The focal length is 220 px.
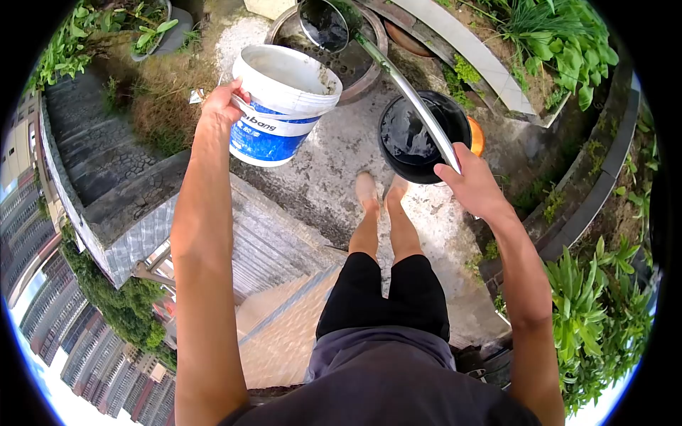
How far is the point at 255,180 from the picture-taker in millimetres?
1155

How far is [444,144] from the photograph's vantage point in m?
0.302

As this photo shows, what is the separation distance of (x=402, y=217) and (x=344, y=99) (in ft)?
1.690

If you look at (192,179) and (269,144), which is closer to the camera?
(192,179)

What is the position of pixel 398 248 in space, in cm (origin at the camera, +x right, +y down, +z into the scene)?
(23.4, 10.3, 76.5)

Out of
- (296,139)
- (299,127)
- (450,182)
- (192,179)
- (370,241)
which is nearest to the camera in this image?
(192,179)

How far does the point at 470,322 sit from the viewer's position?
1.457m

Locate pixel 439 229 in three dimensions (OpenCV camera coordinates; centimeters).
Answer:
(58.4, 5.2, 110.8)

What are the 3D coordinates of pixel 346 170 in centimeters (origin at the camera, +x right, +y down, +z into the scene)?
(6.3, -24.1, 104.9)

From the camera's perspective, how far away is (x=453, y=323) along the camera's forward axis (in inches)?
58.84

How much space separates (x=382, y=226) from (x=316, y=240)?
0.394 metres

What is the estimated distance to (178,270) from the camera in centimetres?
21.3

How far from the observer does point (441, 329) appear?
17.49 inches

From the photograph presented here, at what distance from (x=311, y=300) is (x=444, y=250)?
3.149 feet

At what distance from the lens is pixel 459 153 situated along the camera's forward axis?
283mm

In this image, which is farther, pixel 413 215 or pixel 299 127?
pixel 413 215

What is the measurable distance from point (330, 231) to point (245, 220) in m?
0.837

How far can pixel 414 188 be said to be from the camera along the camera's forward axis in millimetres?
1035

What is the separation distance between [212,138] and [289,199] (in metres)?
0.886

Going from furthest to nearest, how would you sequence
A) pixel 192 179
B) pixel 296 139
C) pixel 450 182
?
pixel 296 139, pixel 450 182, pixel 192 179

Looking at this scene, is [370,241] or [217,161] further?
[370,241]

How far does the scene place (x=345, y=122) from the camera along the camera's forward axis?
951mm

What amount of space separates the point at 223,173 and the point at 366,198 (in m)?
0.814
